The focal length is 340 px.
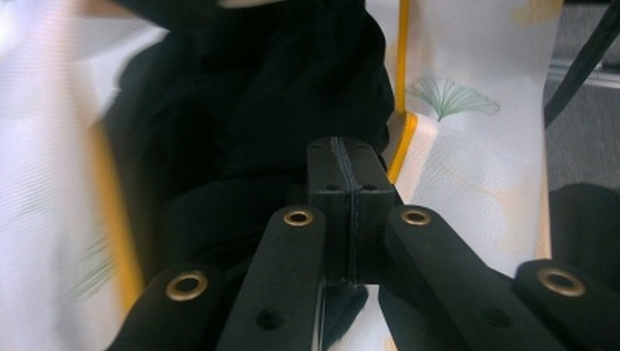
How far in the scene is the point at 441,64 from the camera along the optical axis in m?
0.214

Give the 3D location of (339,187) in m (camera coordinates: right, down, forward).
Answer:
(0.007, 0.003, 0.084)

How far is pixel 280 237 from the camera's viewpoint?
2.72 inches

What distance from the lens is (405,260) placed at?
0.063m

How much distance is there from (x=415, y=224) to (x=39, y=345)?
182 mm

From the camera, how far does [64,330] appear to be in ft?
0.510

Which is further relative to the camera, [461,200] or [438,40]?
[438,40]

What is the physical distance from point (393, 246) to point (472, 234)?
0.108m

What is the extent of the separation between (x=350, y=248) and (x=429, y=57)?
178 mm

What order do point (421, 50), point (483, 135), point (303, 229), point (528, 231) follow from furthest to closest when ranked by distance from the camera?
1. point (421, 50)
2. point (483, 135)
3. point (528, 231)
4. point (303, 229)

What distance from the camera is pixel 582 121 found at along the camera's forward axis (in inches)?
31.43

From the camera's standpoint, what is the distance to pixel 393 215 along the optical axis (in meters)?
0.076

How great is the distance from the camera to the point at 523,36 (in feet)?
0.696

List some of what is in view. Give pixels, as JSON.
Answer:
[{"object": "black cloth", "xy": [251, 109]}]

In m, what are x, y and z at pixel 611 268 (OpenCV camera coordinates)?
(0.208, 0.064, 0.227)

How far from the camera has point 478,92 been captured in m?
0.199

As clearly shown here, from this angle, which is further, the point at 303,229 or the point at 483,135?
the point at 483,135

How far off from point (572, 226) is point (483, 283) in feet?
0.875
